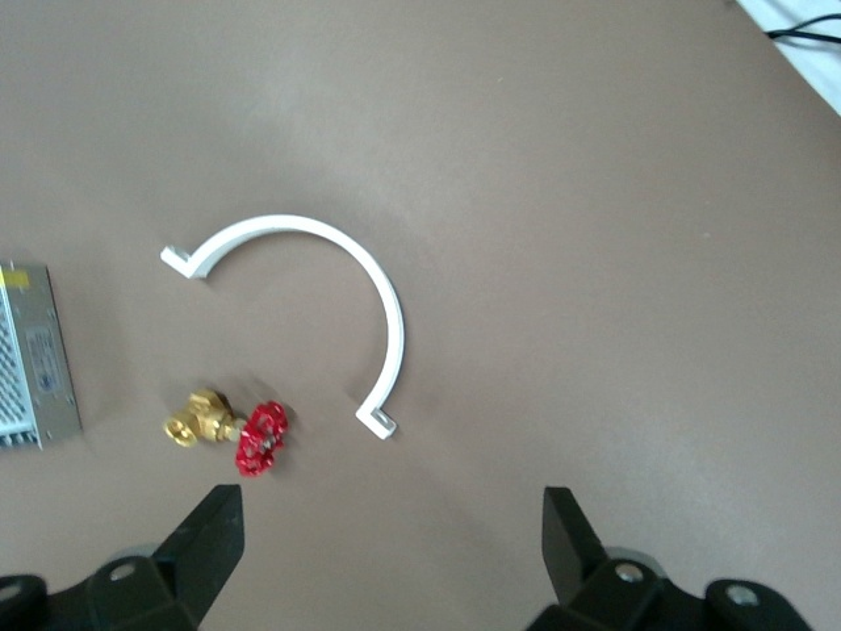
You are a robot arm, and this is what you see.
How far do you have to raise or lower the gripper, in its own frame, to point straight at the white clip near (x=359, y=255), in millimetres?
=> 90 millimetres up
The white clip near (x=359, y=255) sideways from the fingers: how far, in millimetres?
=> 34 millimetres to the left
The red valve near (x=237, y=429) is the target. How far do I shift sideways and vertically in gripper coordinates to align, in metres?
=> 0.118 metres to the left, 0.027 metres down
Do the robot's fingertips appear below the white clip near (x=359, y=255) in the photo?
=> yes
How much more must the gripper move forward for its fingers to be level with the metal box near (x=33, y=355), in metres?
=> 0.190 metres
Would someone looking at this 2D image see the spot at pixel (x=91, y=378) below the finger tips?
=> no
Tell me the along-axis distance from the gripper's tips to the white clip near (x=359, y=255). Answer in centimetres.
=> 18.9 centimetres
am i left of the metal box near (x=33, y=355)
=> no
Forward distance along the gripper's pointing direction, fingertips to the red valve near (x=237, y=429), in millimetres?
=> 180 millimetres
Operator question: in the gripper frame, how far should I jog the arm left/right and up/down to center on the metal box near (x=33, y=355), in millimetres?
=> 263 millimetres to the left, 22 millimetres up
